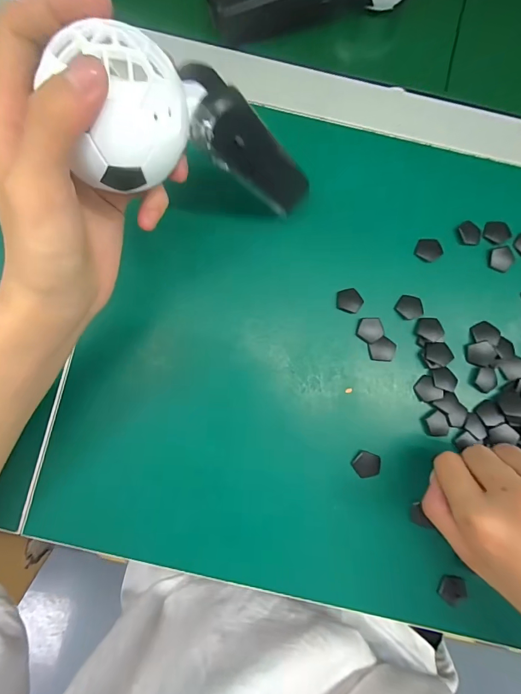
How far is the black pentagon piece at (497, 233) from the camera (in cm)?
27.7
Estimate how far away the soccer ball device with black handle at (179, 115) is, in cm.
19.3
